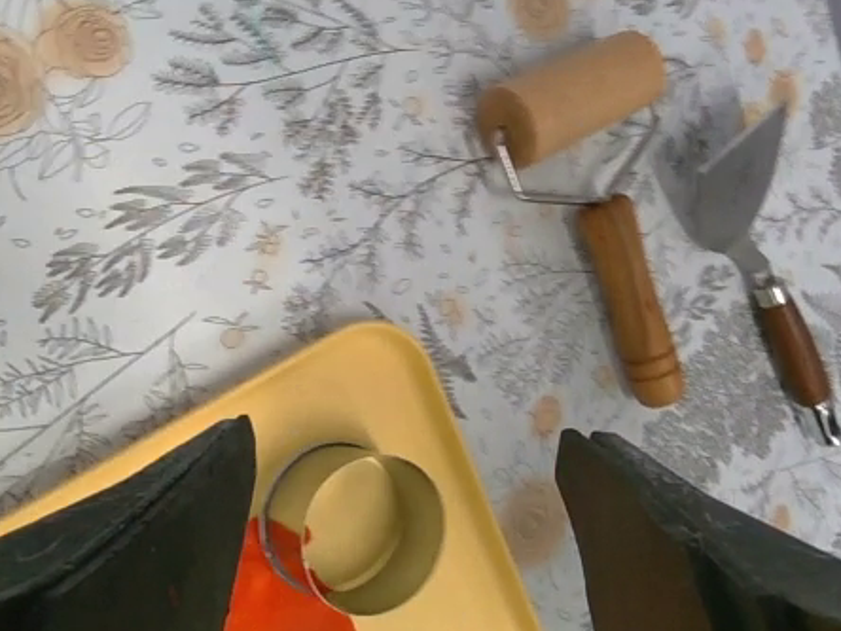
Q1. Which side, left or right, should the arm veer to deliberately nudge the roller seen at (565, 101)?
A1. right

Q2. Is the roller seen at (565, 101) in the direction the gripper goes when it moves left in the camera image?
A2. no

